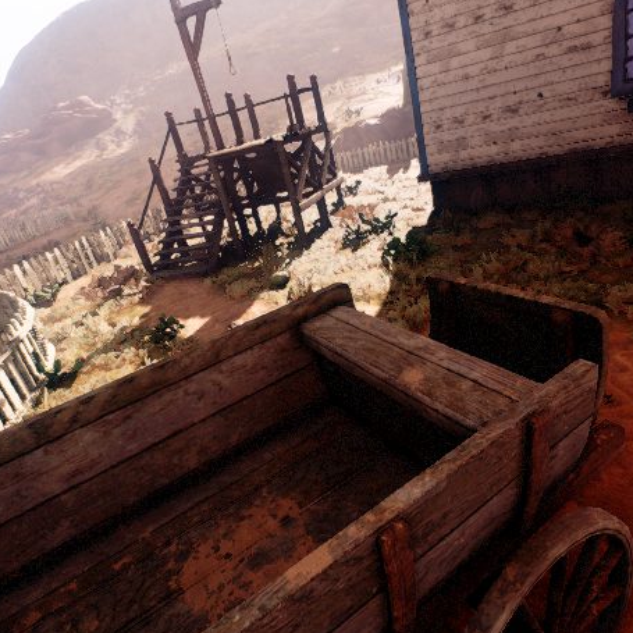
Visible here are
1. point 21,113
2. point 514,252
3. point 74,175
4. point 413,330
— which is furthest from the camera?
point 21,113

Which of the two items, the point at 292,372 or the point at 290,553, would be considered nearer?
the point at 290,553

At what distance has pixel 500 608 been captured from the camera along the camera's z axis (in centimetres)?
145

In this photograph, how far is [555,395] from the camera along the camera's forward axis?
1475 mm

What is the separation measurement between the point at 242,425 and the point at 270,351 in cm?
46

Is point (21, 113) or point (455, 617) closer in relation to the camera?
point (455, 617)

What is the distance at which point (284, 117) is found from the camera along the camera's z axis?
32.0 meters

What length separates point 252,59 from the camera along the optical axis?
151ft

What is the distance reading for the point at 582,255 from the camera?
607cm

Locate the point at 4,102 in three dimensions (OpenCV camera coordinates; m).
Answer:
(-41.27, -28.44, 58.80)

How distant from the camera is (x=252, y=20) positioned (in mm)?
57917

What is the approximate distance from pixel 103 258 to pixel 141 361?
27.9ft

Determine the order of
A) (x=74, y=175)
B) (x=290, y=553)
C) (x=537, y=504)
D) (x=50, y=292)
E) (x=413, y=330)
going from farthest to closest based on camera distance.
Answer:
(x=74, y=175) → (x=50, y=292) → (x=413, y=330) → (x=290, y=553) → (x=537, y=504)

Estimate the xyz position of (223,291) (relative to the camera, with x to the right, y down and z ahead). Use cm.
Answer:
(-179, -49, 858)

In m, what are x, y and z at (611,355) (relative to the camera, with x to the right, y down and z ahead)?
(2.79, 0.36, 4.19)

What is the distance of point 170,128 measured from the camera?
37.1 feet

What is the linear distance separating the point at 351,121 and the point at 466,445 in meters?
24.6

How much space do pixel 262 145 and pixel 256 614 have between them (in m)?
9.10

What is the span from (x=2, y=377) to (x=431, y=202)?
364 inches

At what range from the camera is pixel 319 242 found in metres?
9.99

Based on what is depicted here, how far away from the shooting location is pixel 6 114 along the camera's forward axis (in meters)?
57.0

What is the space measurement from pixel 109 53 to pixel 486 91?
67835 millimetres
